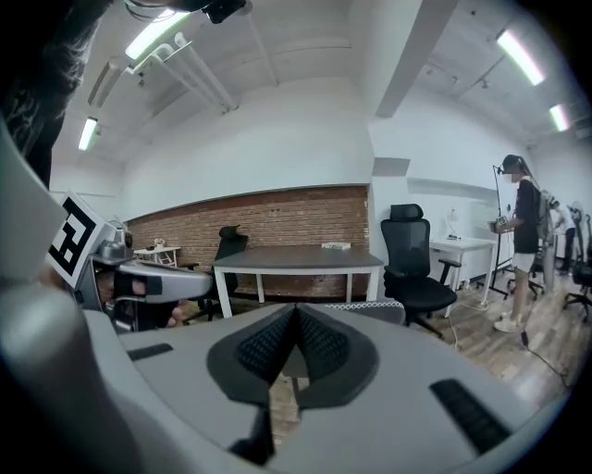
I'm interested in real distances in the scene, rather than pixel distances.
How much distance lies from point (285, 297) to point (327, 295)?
525 mm

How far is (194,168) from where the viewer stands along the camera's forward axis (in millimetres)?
1589

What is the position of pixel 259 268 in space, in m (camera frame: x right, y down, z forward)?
(-0.238, 0.206, 0.854)

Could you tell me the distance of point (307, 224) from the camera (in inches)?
60.99

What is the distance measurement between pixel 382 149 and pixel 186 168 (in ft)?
8.20

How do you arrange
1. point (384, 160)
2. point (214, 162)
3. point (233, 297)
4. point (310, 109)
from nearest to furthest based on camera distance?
1. point (384, 160)
2. point (310, 109)
3. point (214, 162)
4. point (233, 297)

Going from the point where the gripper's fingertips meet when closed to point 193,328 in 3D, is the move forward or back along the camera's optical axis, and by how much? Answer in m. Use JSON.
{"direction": "back", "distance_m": 0.051}

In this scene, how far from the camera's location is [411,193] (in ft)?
4.16

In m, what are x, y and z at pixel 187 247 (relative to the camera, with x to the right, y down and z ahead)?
(-1.725, 0.174, 1.855)

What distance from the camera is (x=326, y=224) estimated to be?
1519mm

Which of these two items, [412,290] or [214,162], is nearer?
[412,290]

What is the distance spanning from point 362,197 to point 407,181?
55.4 centimetres

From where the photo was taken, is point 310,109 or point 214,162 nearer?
point 310,109

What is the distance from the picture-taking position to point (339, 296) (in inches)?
61.15

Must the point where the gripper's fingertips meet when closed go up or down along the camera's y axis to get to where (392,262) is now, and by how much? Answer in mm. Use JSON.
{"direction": "down", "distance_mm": 176}

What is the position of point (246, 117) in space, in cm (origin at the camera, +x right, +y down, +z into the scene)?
(-65.8, -156.1, 142.7)

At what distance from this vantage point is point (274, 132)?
1.39m

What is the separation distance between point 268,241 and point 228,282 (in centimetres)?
64.4

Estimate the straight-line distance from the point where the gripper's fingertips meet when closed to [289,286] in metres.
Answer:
1.63

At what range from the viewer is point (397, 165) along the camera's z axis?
42.70 inches

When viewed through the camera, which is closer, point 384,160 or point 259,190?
point 384,160

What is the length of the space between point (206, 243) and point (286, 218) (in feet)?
4.00

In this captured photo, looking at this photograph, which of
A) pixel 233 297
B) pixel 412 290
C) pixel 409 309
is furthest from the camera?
pixel 233 297

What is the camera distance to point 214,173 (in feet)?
5.06

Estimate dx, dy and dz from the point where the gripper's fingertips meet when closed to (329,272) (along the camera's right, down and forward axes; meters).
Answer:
(0.201, 0.161, 0.691)

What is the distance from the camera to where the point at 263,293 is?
65.33 inches

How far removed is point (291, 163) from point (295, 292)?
1.48 meters
